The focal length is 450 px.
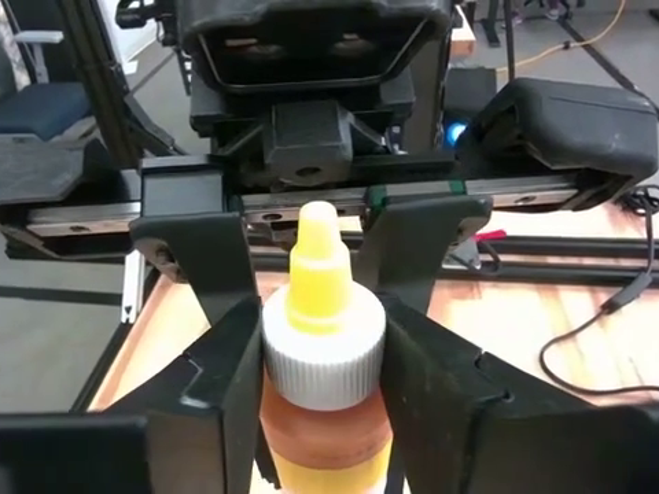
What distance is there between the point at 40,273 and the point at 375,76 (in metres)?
2.22

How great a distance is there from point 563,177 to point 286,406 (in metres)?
0.11

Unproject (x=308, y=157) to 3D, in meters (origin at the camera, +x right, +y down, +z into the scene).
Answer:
(-0.006, -0.023, 0.113)

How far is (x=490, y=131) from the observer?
0.452 ft

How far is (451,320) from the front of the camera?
1.839ft

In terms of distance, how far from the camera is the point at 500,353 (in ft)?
1.71

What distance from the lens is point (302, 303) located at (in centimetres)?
8.7

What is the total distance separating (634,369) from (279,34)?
1.824 feet

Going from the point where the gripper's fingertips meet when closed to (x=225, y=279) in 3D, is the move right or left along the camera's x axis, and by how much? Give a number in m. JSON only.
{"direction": "left", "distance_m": 0.028}

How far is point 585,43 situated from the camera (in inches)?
144.20

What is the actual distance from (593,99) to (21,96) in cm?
271.9

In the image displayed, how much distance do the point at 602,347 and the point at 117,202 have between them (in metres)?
0.55

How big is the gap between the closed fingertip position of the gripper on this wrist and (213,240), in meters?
0.04

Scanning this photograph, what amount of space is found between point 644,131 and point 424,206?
0.06 metres

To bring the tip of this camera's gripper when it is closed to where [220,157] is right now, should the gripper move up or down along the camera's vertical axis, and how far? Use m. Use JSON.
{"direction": "up", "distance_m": 0.043}

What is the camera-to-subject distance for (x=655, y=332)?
0.54 m

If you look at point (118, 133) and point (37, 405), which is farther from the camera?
point (37, 405)

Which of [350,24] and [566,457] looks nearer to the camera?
[566,457]

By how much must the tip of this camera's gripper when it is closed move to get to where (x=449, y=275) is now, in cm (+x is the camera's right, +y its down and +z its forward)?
(15.7, 1.9, 49.8)

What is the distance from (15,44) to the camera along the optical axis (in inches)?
90.42

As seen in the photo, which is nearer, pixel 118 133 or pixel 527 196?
pixel 527 196

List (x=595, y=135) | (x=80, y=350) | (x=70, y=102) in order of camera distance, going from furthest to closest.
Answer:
(x=70, y=102)
(x=80, y=350)
(x=595, y=135)

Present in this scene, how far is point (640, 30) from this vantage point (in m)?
3.79

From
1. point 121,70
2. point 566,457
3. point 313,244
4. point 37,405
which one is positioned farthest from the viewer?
point 37,405

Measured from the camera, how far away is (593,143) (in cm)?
11.9

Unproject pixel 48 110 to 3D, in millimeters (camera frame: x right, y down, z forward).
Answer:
(-1340, -653, 1986)

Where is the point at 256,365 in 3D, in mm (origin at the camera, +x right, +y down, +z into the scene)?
(-14, 23, 86)
